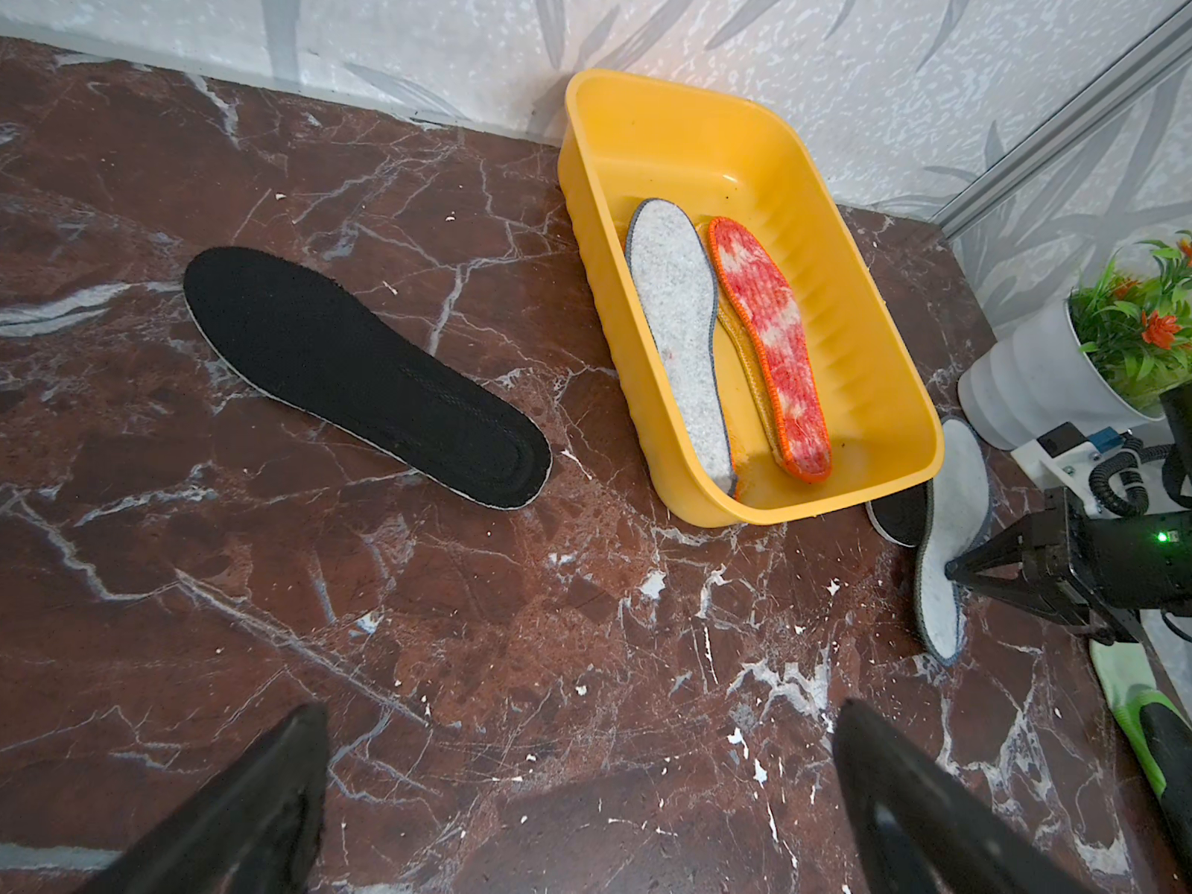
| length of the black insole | 24 centimetres |
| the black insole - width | 7 centimetres |
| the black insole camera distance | 30 centimetres |
